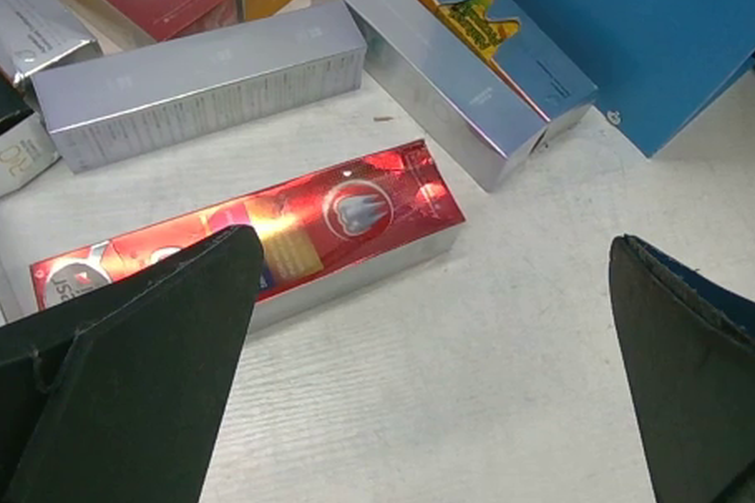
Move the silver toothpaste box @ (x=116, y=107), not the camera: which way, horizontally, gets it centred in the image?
Right.
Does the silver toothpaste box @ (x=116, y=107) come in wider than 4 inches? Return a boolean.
False
